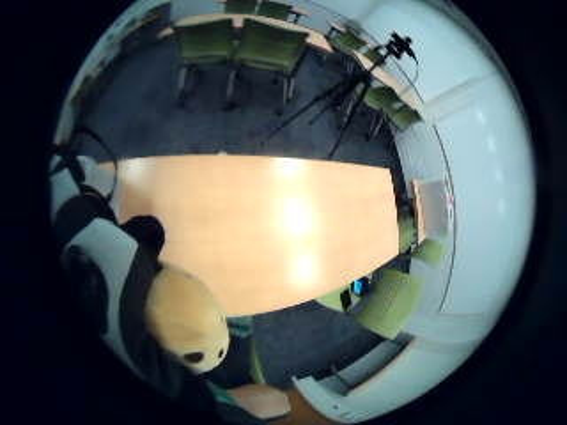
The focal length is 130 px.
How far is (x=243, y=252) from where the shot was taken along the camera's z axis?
1.070 feet

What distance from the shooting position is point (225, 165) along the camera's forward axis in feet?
1.087

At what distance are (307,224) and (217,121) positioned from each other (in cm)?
125.6

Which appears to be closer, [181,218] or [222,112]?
[181,218]

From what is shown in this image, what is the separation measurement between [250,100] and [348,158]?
1281mm

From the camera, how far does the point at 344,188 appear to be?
0.458 m

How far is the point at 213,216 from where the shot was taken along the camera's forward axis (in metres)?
0.311

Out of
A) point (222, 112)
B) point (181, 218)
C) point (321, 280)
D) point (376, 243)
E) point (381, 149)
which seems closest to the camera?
point (181, 218)

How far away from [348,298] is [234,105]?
6.466 feet

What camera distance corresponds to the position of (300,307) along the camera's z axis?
1178mm

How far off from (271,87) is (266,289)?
186.8 centimetres

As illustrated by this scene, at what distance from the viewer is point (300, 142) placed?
4.171 ft

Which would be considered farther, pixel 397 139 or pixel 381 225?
pixel 397 139

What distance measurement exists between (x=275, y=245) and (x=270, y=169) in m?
0.214

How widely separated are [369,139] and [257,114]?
1577mm

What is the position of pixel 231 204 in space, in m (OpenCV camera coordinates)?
(-0.147, 0.000, 0.329)

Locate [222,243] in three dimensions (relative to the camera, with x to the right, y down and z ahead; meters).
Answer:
(-0.167, 0.100, 0.311)

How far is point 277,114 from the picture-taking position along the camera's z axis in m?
1.222

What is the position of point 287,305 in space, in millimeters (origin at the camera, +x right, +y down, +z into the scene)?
(-1, 311, 348)

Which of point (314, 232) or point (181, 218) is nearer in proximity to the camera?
point (181, 218)

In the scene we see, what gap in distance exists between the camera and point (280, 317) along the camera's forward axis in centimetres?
111.5

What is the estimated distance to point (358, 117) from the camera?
168.2cm

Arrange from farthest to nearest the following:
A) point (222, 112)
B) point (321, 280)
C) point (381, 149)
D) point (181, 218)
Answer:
1. point (381, 149)
2. point (222, 112)
3. point (321, 280)
4. point (181, 218)
